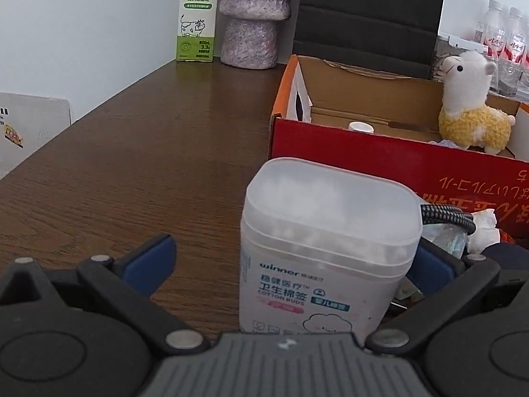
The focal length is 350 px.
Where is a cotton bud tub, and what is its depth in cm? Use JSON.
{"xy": [324, 249], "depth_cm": 10.5}
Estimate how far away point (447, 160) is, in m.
0.22
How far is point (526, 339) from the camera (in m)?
0.05
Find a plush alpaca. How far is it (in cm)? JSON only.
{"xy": [475, 110], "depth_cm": 38.0}
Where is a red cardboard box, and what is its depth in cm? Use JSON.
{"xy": [433, 181], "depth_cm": 22.7}
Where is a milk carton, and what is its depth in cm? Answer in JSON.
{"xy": [197, 4], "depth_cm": 59.8}
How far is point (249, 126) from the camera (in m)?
0.39
